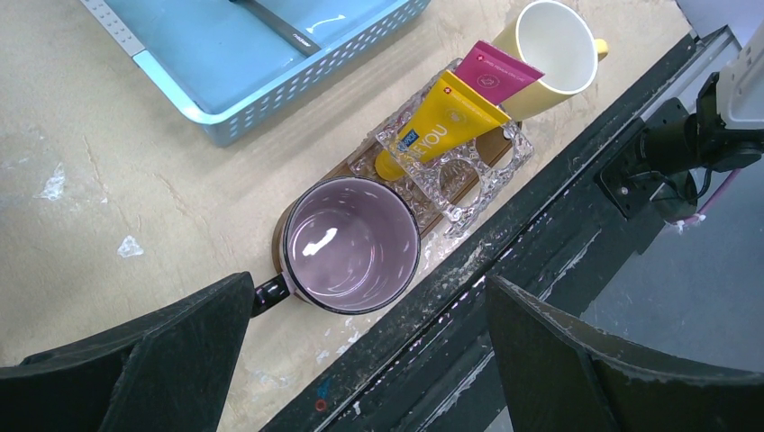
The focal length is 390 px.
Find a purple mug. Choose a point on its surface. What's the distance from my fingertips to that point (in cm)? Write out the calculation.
Where the fingertips would meet: at (367, 282), depth ≈ 14.8 cm
Purple mug: at (349, 249), depth ≈ 32.5 cm
Ahead = object depth − fingertip depth = 32.5 − 14.8 = 17.7 cm
Right of the fingertips ≈ -2.4 cm
Down from the fingertips ≈ 0.2 cm
Total distance = √(ahead² + right² + down²) = √(17.7² + (-2.4)² + 0.2²) = 17.9 cm
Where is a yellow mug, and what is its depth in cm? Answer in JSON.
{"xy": [548, 40], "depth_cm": 34.2}
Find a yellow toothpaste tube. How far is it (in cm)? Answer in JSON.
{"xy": [454, 116], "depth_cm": 23.4}
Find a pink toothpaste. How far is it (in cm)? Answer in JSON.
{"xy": [492, 71], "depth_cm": 23.6}
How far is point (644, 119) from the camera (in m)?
0.518
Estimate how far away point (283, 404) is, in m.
0.325
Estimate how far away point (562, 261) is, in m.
0.434
